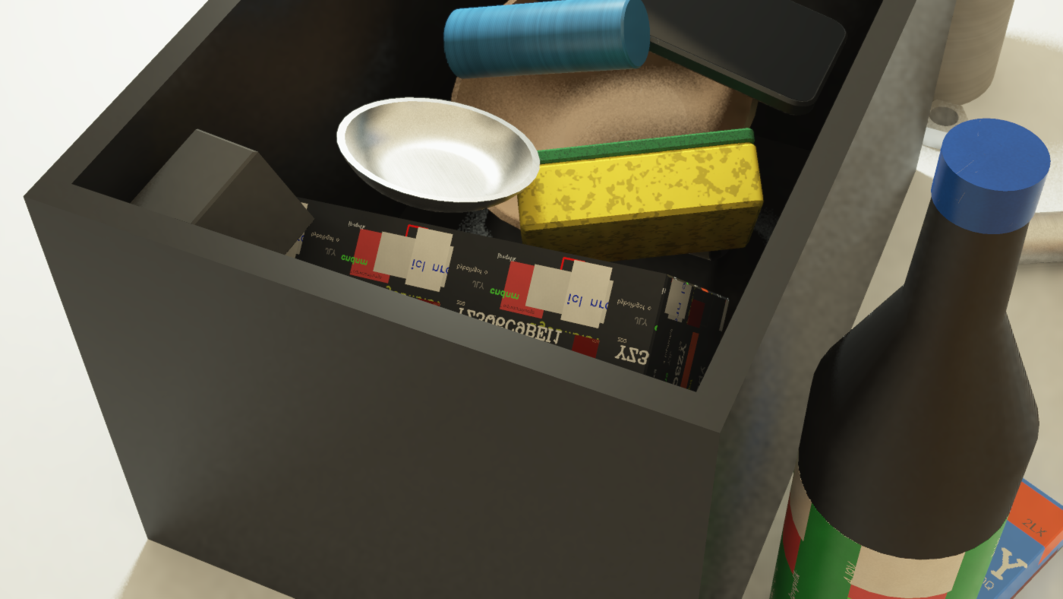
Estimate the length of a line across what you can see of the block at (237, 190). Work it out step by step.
Real span ≈ 5.9 cm
Edges: (163, 166), (312, 215)
Span in the image = √((312 - 163)² + (215 - 166)²) = 157 px
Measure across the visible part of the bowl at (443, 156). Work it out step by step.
Real span ≈ 8.2 cm
Edges: (337, 137), (536, 173)
Span in the image = √((536 - 337)² + (173 - 137)²) = 202 px
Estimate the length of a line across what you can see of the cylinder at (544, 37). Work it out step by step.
Real span ≈ 9.4 cm
Edges: (443, 43), (649, 31)
Span in the image = √((649 - 443)² + (43 - 31)²) = 206 px
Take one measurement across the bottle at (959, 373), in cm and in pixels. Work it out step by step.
Real span ≈ 6.5 cm
Edges: (830, 348), (1030, 388)
Span in the image = √((1030 - 830)² + (388 - 348)²) = 204 px
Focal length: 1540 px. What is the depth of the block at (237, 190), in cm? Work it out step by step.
Distance = focal length × real span / span in the image = 1540 × 5.9 / 157 = 57.9 cm
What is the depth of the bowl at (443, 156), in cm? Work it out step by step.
Distance = focal length × real span / span in the image = 1540 × 8.2 / 202 = 62.5 cm
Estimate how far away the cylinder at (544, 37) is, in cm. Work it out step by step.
Distance = focal length × real span / span in the image = 1540 × 9.4 / 206 = 70.3 cm
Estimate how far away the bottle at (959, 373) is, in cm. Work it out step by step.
Distance = focal length × real span / span in the image = 1540 × 6.5 / 204 = 49.1 cm
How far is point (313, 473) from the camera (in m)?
0.596
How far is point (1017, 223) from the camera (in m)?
0.434
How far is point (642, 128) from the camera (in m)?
0.784
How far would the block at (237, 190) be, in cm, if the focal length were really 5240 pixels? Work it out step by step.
Distance = focal length × real span / span in the image = 5240 × 5.9 / 157 = 196.9 cm
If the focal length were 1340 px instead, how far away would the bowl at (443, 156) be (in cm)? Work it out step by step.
Distance = focal length × real span / span in the image = 1340 × 8.2 / 202 = 54.4 cm
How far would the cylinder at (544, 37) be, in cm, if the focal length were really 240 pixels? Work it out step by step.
Distance = focal length × real span / span in the image = 240 × 9.4 / 206 = 11.0 cm
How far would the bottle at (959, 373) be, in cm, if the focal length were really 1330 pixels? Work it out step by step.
Distance = focal length × real span / span in the image = 1330 × 6.5 / 204 = 42.4 cm
